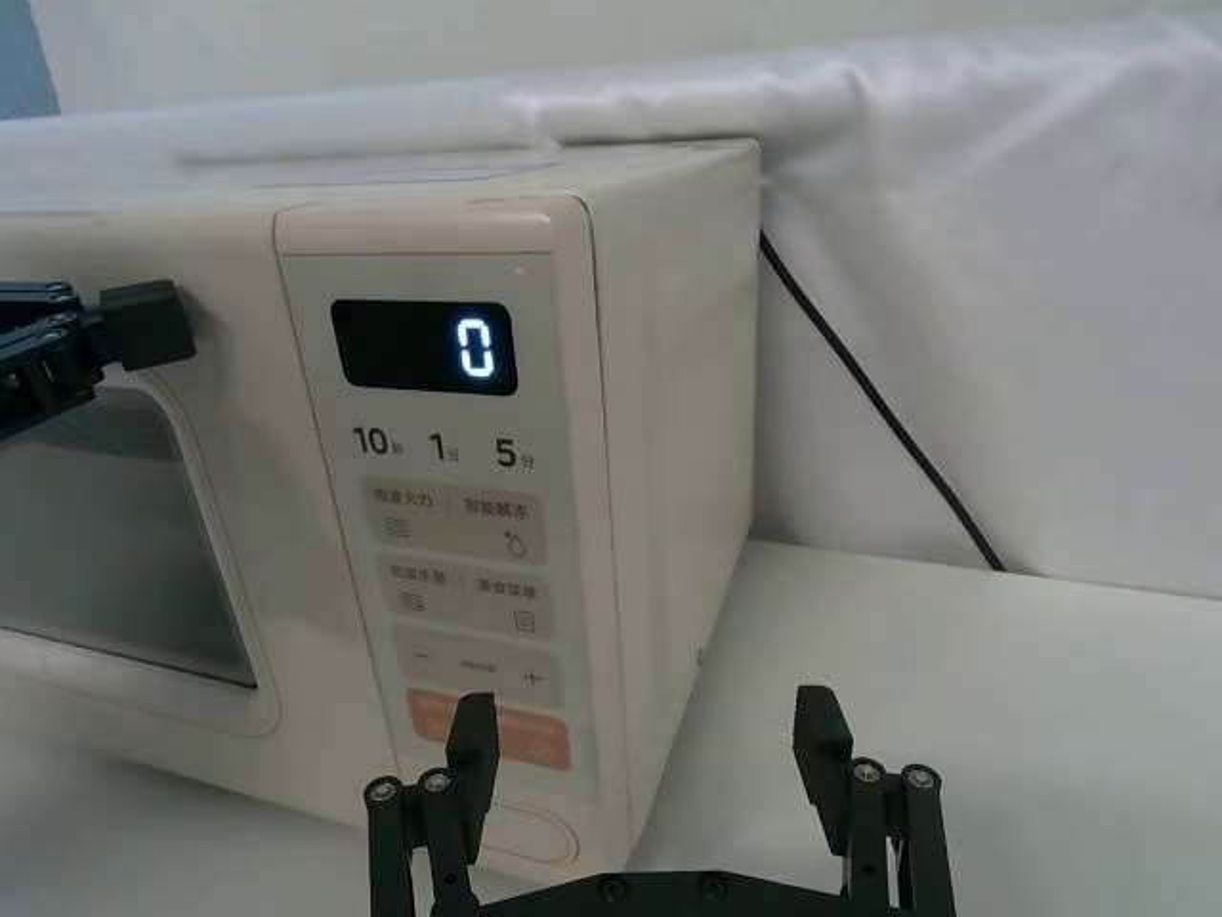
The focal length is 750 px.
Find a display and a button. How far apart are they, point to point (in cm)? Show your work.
Display: pixel (396, 344), depth: about 19.5 cm
Button: pixel (464, 663), depth: about 23.8 cm
Offset across the image: about 9.4 cm
Depth offset = 23.8 - 19.5 = 4.3 cm
Total distance = sqrt(offset across the image^2 + depth offset^2) = sqrt(9.4^2 + 4.3^2) = 10.3 cm
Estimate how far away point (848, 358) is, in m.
0.451
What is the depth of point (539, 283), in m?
0.176
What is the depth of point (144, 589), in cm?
29.2
